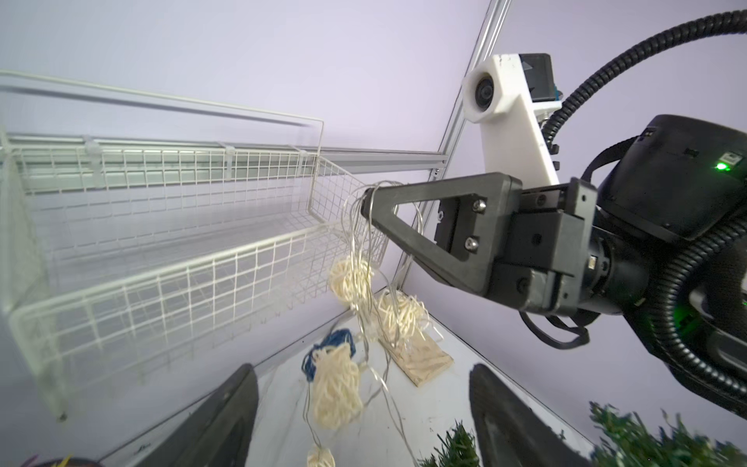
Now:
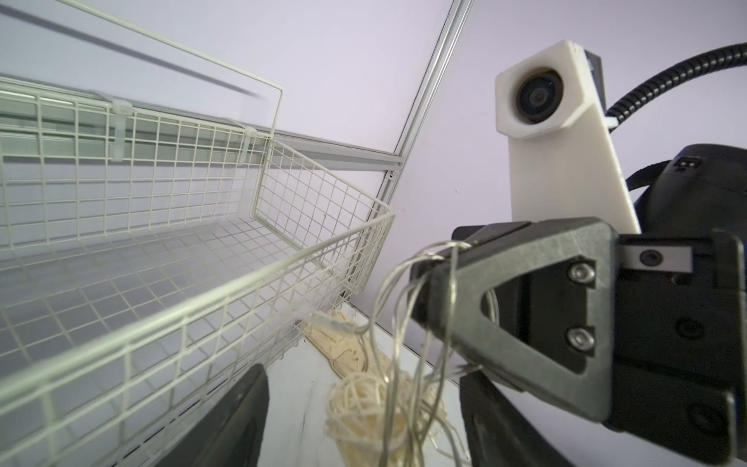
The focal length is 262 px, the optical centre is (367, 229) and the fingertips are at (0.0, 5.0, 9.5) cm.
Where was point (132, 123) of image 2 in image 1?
[235, 158]
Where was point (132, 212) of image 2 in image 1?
[235, 210]
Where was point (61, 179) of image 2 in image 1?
[203, 192]
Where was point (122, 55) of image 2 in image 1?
[231, 118]
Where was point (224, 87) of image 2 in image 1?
[289, 124]
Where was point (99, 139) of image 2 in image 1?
[219, 169]
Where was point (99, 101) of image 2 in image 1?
[219, 148]
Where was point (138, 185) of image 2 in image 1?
[238, 193]
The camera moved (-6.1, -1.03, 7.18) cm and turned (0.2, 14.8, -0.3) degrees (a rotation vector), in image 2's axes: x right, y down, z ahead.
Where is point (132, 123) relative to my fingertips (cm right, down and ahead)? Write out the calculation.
Match in image 1: (235, 158)
Lens distortion: small
Corrected for the turn = (235, 158) rotated by (-0.2, -14.8, 0.3) degrees = (136, 144)
Shift in y = 144 − 123 = 21 px
Pixels from centre = 144 − 229 = -85 px
Depth = (focal length × move down − pixels from centre × move ahead) / shift = (262 × (-1.03) − (-85) × 7.18) / 21 = (-269.86 − (-610.3)) / 21 = 340.44 / 21 = 16.2 cm
Right of the camera ≈ -14.6 cm
Down from the camera ≈ -6.2 cm
Offset = (right, down, depth) − fingertips = (-14.6, -6.2, 16.2) − (0.0, 5.0, 9.5) = (-14.6, -11.2, 6.7) cm
Between the fingers? no
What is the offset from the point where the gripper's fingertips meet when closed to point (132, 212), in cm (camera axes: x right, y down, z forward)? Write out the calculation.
Match in image 1: (235, 210)
Lens distortion: small
Corrected for the turn = (235, 210) rotated by (-0.2, -14.8, 0.3) degrees = (135, 206)
Shift in y = 206 − 212 = -6 px, too small to triangulate
Depth by eye ≈ 20.1 cm
Right of the camera = (x − centre x) × depth / focal length = (132 − 367) × 20.1 / 262 = -18.0 cm
Down from the camera = (y − centre y) × depth / focal length = (212 − 229) × 20.1 / 262 = -1.3 cm
Offset = (right, down, depth) − fingertips = (-18.0, -1.3, 20.1) − (0.0, 5.0, 9.5) = (-18.0, -6.3, 10.6) cm
Between the fingers? no
